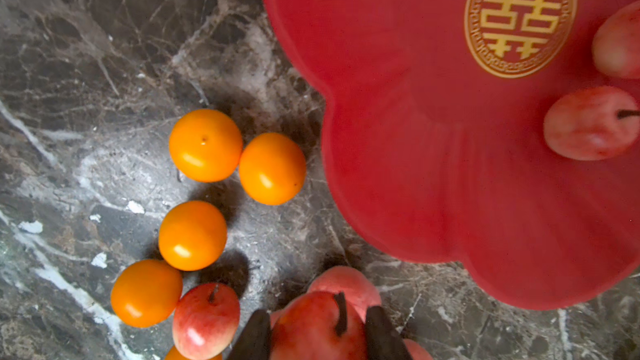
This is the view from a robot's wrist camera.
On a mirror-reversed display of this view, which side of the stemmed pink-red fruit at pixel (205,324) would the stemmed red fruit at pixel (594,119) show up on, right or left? left
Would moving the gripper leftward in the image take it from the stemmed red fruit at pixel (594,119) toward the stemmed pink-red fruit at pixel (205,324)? yes
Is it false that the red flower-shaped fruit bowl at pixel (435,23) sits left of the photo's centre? yes
